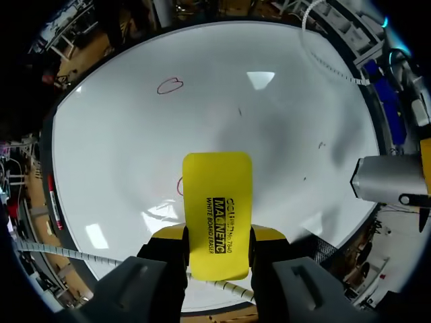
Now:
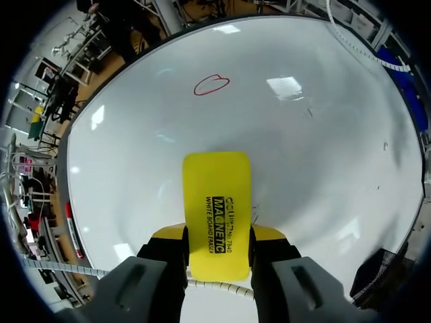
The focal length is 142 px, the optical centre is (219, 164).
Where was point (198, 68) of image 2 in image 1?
[163, 71]
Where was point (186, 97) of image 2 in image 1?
[150, 95]
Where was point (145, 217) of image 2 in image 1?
[116, 180]
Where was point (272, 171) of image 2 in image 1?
[199, 151]
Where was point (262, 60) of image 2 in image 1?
[213, 67]
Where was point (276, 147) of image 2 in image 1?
[204, 136]
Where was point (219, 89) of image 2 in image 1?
[173, 91]
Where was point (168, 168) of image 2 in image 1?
[134, 146]
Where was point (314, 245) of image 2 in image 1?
hidden
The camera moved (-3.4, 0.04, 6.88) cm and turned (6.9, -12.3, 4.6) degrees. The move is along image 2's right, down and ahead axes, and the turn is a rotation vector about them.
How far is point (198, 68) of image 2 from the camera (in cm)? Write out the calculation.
In image 1: (163, 71)
Lens distortion: too large to triangulate
Depth ≈ 15.3 cm
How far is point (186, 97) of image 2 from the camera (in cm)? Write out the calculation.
In image 1: (150, 95)
Lens distortion: too large to triangulate
Depth ≈ 14.9 cm
